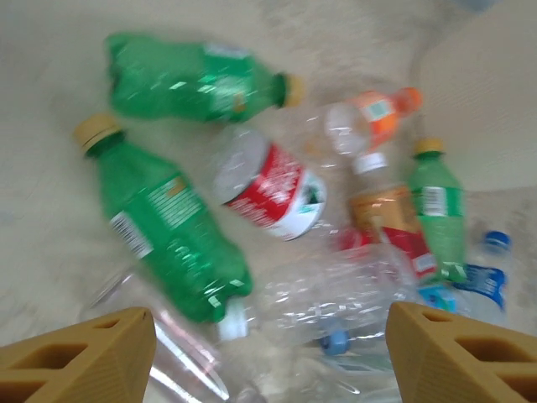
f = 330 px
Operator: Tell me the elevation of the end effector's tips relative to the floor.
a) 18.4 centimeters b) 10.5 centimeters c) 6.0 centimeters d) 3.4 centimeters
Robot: a
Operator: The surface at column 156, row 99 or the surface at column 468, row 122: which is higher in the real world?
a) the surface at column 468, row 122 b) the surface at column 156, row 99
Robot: a
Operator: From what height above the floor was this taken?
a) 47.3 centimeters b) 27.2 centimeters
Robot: b
